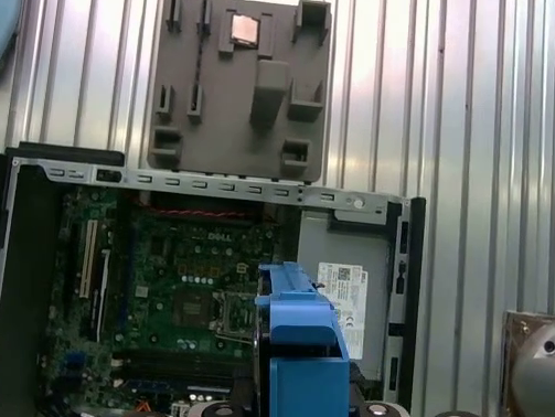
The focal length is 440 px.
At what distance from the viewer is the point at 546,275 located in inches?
21.92

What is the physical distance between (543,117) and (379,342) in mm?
406

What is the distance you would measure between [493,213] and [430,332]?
17.0 cm

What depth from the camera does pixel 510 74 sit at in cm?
57.5

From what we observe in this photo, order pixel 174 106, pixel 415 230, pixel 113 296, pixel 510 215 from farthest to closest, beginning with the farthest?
pixel 510 215 → pixel 174 106 → pixel 113 296 → pixel 415 230

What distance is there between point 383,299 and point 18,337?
32.4 centimetres

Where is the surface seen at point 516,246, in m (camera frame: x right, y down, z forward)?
(0.301, 0.048, 0.556)

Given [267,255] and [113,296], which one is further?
[267,255]

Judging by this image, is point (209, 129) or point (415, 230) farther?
point (209, 129)

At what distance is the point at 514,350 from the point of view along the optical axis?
0.535m

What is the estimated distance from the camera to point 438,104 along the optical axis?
0.563 m

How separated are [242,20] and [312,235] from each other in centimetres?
30.4

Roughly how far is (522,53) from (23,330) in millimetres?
665

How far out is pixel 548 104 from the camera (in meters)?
0.577

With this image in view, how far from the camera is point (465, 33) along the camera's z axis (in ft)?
1.887

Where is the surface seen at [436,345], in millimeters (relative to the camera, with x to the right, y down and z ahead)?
(193, 168, 535)

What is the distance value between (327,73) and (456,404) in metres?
0.434

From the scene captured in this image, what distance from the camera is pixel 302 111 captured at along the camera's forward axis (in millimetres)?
510

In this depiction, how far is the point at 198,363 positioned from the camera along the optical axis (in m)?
0.481

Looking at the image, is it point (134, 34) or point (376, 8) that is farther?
point (376, 8)

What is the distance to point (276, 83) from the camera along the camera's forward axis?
39.1 centimetres

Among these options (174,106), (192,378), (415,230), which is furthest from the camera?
(174,106)

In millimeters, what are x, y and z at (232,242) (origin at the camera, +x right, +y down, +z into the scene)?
(-52, 38, 500)
